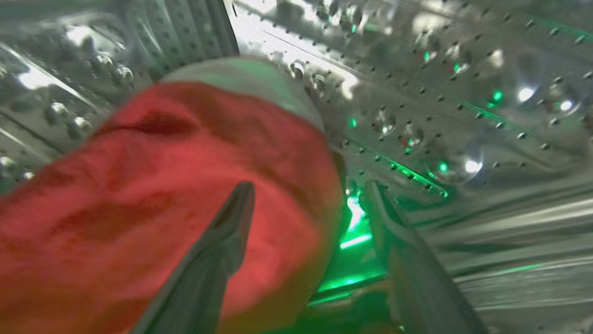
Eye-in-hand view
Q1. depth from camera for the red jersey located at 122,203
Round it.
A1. 18 centimetres.

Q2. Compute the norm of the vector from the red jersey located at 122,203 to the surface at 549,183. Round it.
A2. 28 centimetres.

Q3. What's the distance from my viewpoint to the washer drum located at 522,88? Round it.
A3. 18 centimetres.

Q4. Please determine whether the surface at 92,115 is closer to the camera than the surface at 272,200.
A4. No.

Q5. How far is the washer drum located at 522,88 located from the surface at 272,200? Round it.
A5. 19 centimetres.

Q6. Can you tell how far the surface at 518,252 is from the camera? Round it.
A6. 18 centimetres.

